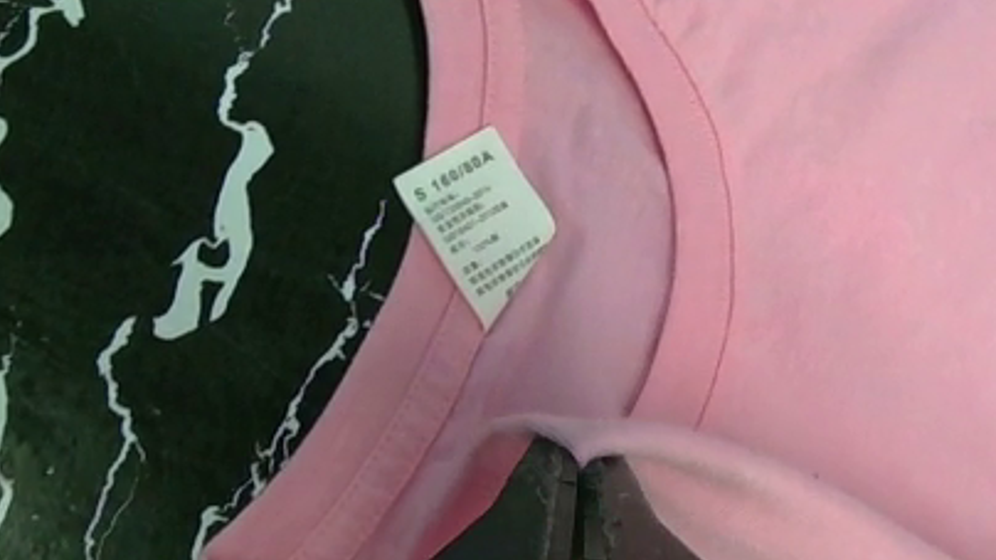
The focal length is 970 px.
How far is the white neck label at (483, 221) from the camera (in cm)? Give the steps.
True span ~ 3.5 cm
Endpoints: (439, 153), (521, 279)
Apparent span = sqrt((521 - 439)**2 + (279 - 153)**2) = 150 px
Depth = focal length * true span / apparent span = 970 * 3.5 / 150 = 22.6 cm
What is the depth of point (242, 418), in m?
0.209
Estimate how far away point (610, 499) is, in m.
0.118
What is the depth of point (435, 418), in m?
0.221
